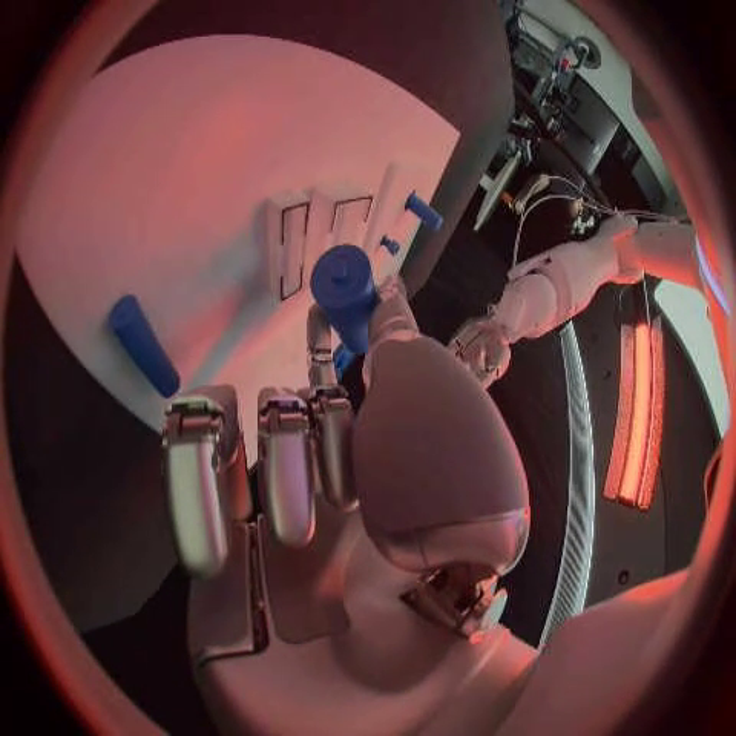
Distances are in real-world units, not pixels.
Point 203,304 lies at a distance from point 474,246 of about 203 cm.
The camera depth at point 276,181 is 9 cm.
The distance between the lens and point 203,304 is 9 cm.
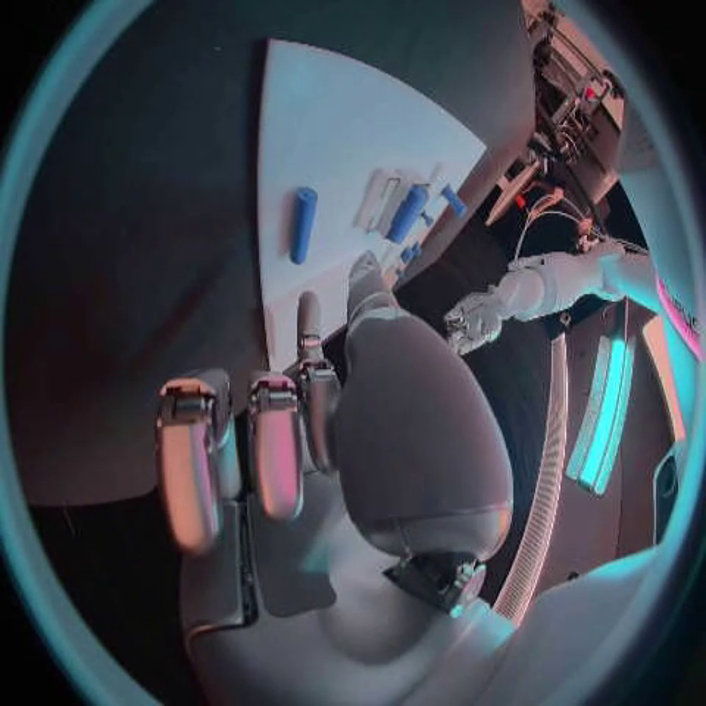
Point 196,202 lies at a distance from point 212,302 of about 7 cm.
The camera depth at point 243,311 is 17 cm.
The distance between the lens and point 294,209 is 13 cm.
